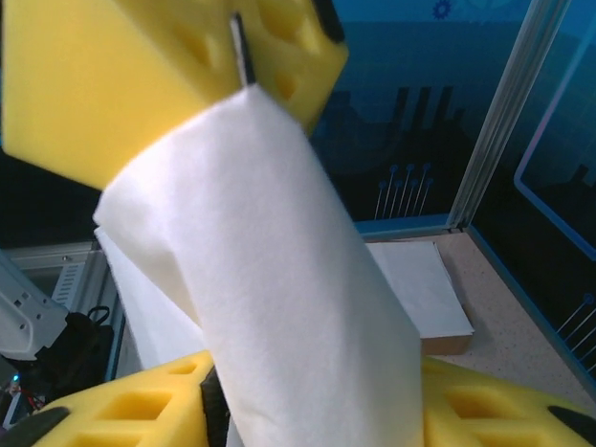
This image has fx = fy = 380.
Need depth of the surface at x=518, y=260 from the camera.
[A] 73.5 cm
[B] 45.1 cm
A

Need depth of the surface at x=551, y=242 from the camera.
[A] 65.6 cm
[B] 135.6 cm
A

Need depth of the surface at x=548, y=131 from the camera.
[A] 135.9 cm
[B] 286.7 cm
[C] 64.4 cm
C

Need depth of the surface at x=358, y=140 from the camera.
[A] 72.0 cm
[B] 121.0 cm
A

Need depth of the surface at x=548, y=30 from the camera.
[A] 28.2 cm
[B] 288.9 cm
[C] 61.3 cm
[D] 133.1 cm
C

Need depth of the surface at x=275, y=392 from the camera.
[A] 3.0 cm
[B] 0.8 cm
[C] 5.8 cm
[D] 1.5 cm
C

